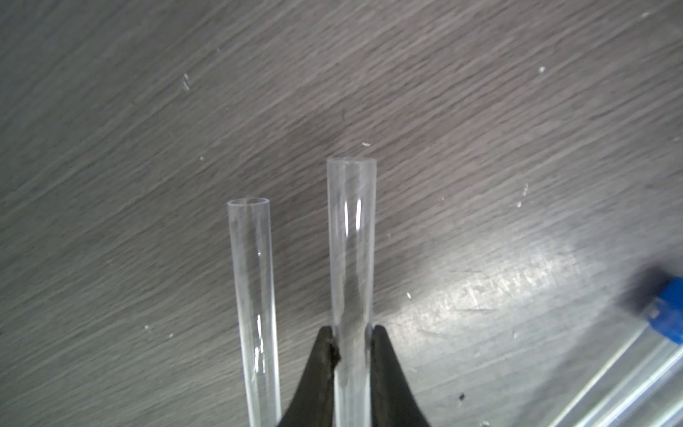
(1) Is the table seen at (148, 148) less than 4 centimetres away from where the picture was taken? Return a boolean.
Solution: false
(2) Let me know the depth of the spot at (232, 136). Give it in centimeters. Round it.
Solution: approx. 10 centimetres
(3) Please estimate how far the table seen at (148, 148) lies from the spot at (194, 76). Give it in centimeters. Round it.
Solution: approx. 4 centimetres
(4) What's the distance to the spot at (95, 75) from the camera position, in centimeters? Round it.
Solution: approx. 10 centimetres
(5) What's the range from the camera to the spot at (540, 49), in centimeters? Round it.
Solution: approx. 8 centimetres
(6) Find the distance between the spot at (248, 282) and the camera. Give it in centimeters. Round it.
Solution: approx. 11 centimetres
